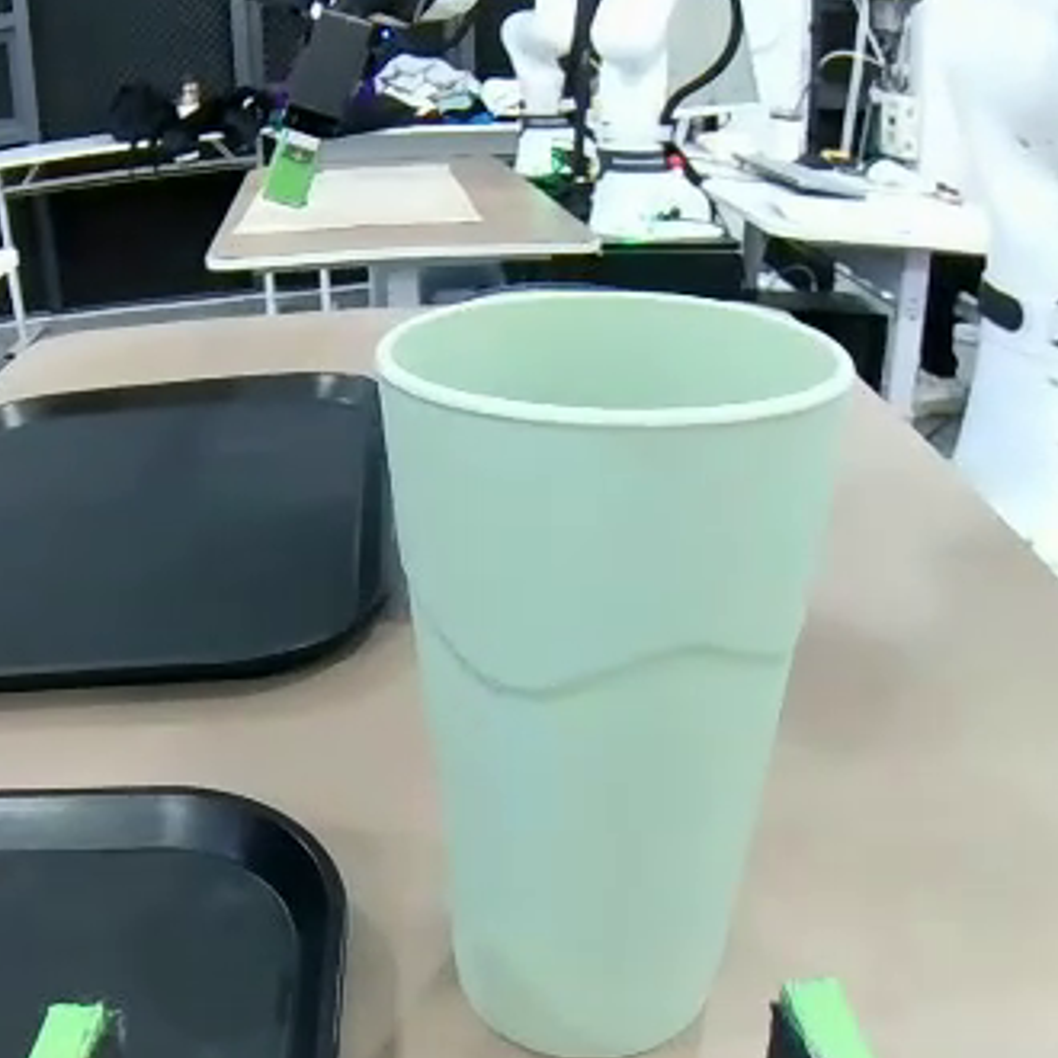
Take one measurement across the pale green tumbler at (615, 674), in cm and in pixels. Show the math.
True size ≈ 17.1 cm
Edges: (615, 293), (615, 1056)
Apparent size = 1056 - 293 = 763 px
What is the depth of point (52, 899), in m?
0.305
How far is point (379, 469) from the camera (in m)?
0.548
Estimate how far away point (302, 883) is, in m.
0.302
